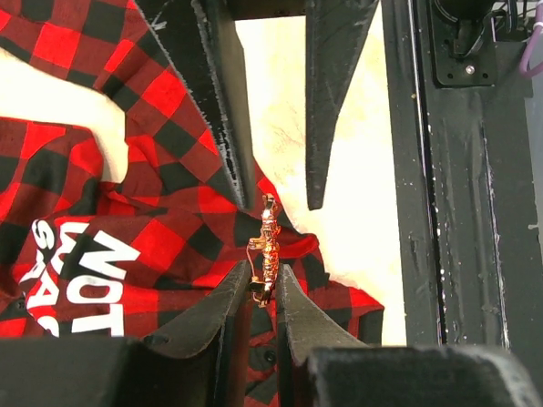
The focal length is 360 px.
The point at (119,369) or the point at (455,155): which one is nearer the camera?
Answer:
The point at (119,369)
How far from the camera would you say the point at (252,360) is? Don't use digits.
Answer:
Thirteen inches
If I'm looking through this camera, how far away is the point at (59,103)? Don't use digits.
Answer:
Fifteen inches
